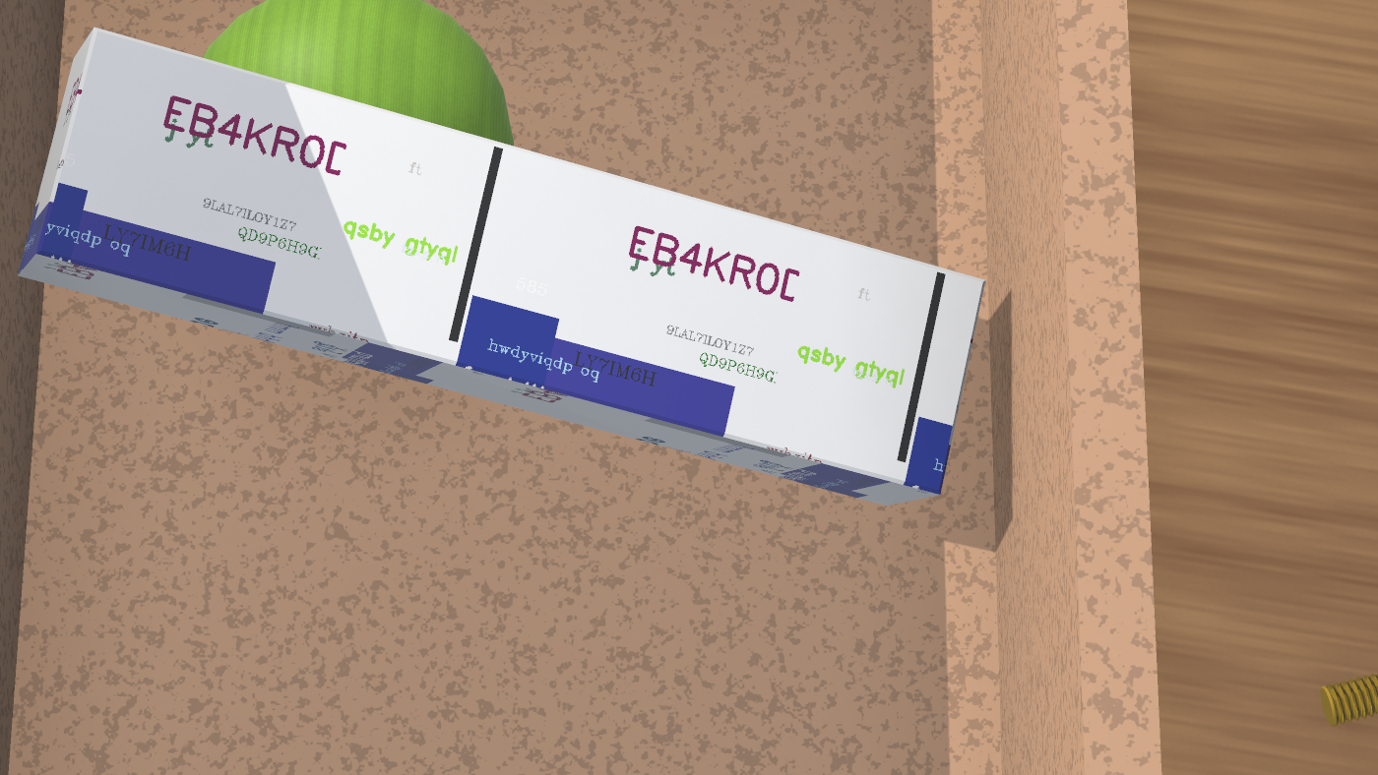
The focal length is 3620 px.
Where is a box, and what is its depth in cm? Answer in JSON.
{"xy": [499, 272], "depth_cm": 76.8}
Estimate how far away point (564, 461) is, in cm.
87.7
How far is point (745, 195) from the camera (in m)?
0.90
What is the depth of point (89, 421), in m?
0.88
